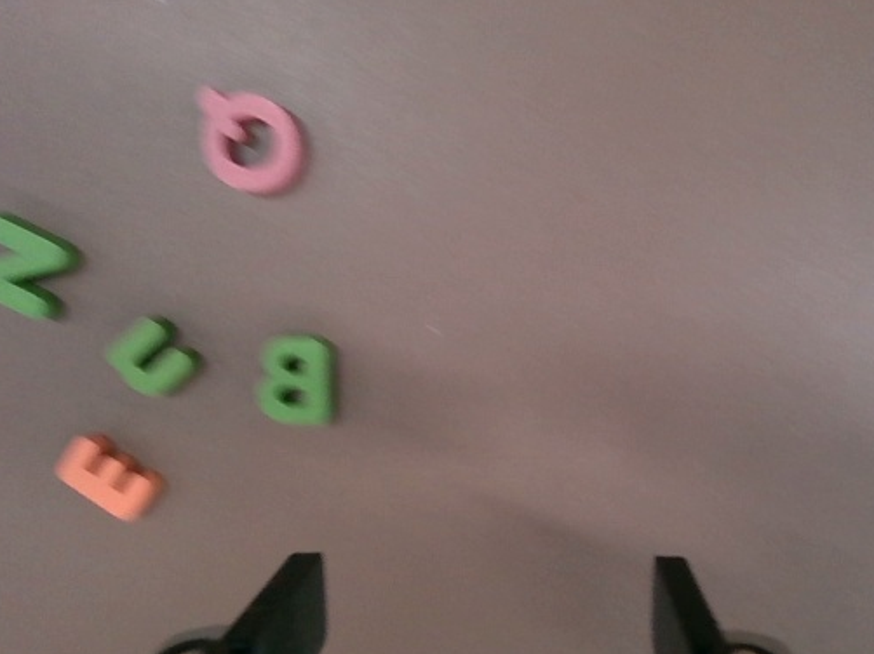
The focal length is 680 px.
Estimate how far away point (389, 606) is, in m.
0.27
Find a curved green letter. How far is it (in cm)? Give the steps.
Position in the image: (155, 357)
Edge pixels: (128, 328), (179, 388)
Size in the image = sqrt((179 - 128)^2 + (388 - 328)^2) = 79 px
Physical size: about 2.8 cm
Distance from the camera = focal length * physical size / size in the image = 680 * 2.8 / 79 = 24.1 cm
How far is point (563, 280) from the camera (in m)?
0.24
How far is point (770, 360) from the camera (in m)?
0.25
